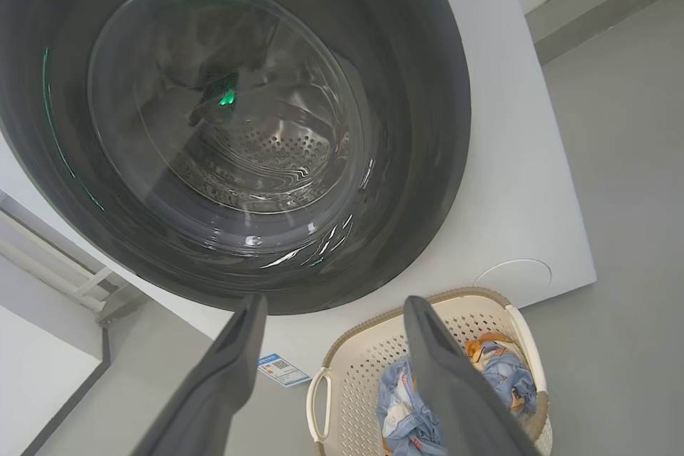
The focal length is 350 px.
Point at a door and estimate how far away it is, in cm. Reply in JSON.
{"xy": [438, 136], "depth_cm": 32.0}
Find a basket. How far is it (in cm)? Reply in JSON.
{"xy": [332, 448], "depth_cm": 47.9}
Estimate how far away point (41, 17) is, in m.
0.288
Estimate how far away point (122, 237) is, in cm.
46.1
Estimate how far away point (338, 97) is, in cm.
38.0
